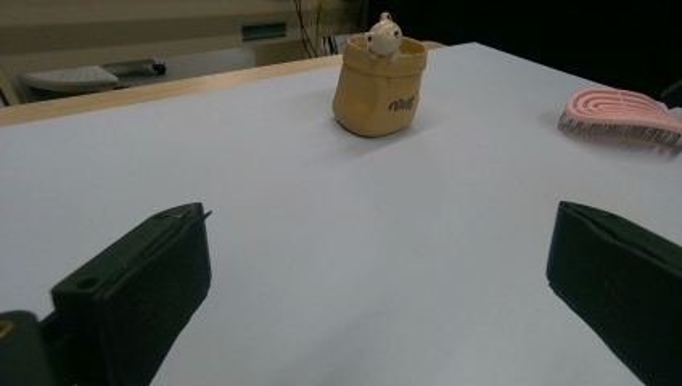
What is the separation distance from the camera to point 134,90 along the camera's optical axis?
16.32 inches

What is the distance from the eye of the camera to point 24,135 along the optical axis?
0.284 meters

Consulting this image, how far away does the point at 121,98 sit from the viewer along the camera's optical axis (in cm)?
39.2

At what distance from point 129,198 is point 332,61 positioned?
16.10 inches

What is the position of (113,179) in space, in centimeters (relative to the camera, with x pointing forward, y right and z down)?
(25.0, -16.4, -0.9)

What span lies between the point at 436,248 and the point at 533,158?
0.178m

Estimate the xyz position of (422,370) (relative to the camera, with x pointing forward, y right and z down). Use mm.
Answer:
(160, 38, 83)

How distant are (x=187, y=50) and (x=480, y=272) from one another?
1.450m

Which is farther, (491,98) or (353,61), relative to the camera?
(491,98)

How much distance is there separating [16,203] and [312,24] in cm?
160.1

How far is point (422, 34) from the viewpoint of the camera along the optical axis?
4.960 ft

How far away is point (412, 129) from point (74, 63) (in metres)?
1.295

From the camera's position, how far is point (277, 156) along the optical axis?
0.294 meters

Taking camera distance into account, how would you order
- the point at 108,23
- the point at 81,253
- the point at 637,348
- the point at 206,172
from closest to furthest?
the point at 637,348 → the point at 81,253 → the point at 206,172 → the point at 108,23

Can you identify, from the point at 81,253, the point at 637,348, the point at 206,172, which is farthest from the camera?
the point at 206,172

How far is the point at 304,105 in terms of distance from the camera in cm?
38.1

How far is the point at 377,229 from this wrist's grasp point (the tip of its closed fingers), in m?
0.125

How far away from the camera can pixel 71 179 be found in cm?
24.6

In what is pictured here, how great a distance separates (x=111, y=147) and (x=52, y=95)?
68.70 inches

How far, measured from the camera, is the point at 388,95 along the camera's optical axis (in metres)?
0.310

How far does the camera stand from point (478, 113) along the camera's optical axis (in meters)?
0.408

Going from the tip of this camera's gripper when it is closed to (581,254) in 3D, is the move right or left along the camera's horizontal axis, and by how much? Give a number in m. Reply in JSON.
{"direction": "right", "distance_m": 0.043}

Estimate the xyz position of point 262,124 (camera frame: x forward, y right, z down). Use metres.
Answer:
(0.339, -0.075, -0.066)

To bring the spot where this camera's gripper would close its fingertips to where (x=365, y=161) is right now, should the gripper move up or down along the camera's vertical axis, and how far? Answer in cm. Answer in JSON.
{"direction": "up", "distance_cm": 3.3}

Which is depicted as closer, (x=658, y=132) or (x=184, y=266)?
(x=184, y=266)

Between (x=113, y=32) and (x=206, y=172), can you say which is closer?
(x=206, y=172)

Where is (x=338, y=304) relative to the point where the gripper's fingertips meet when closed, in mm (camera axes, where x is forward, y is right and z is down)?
(73, -11, 53)
